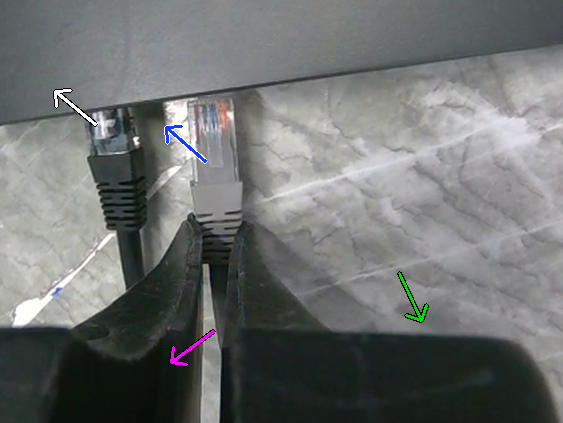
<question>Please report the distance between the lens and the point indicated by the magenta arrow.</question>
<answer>6.2 cm</answer>
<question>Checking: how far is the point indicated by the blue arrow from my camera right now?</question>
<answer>14.8 cm</answer>
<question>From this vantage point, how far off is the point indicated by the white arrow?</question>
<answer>12.5 cm</answer>
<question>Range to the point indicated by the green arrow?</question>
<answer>15.1 cm</answer>
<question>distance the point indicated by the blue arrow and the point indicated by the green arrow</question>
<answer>9.0 cm</answer>
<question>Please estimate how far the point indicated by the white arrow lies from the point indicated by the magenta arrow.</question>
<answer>9.0 cm</answer>
